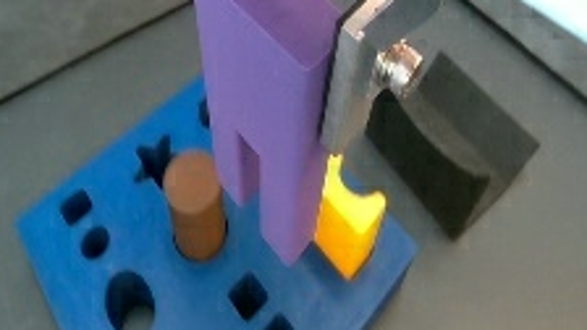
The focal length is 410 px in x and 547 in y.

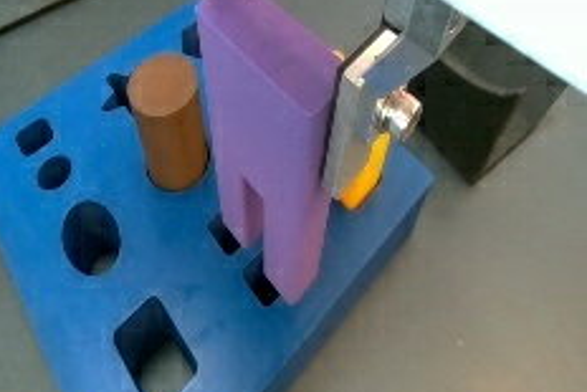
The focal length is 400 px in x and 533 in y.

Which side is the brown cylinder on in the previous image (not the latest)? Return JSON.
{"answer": "left"}
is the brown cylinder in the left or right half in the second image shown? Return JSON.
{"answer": "left"}
